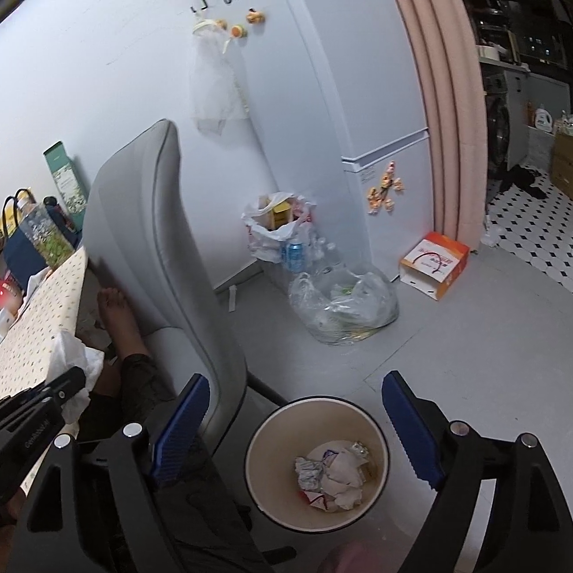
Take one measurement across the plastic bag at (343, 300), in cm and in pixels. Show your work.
Actual size ≈ 28.0 cm
Edge pixels: (336, 267), (352, 342)
Size in the image = √((352 - 336)² + (342 - 267)²) = 77 px
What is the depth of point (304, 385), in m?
0.922
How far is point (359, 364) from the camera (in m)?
0.913
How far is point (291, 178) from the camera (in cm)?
101.9
